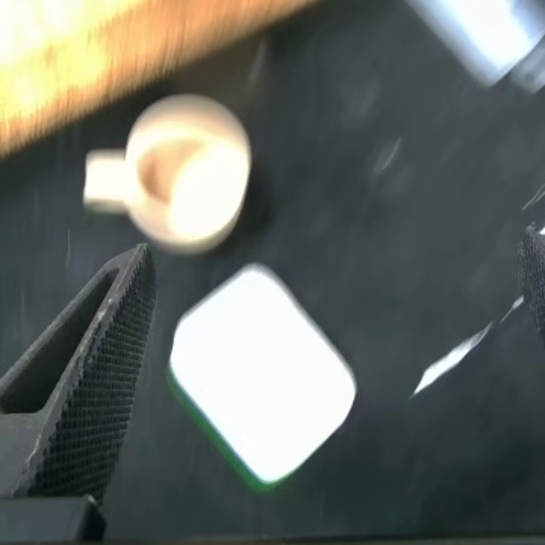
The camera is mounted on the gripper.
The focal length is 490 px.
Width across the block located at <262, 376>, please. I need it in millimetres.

91 millimeters

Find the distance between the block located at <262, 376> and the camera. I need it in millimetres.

236 millimeters

